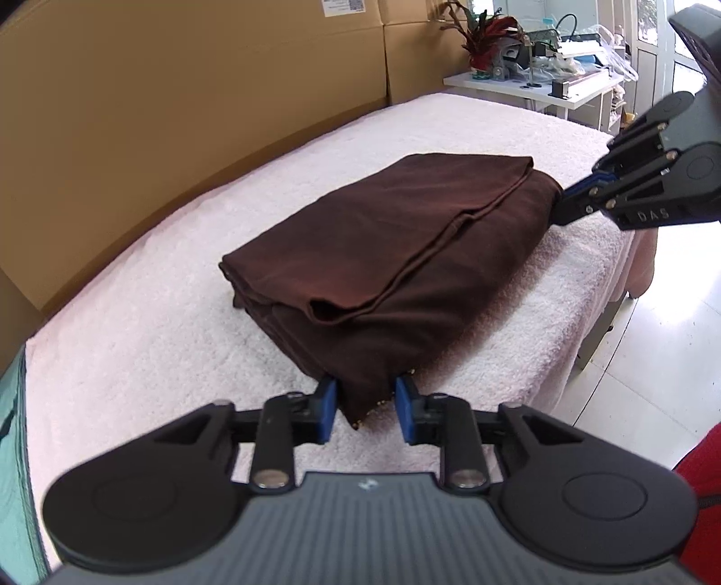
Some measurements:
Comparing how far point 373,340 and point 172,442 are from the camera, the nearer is point 172,442.
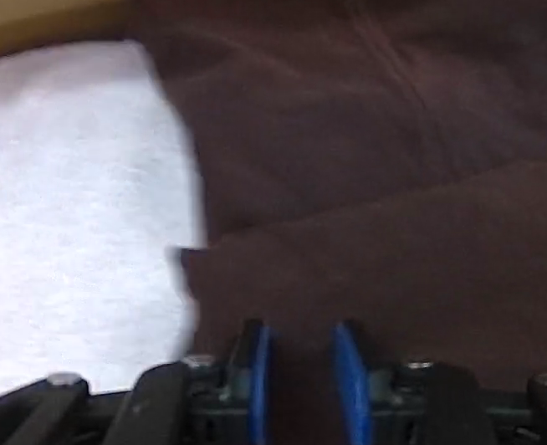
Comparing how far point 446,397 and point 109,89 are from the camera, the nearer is point 446,397.
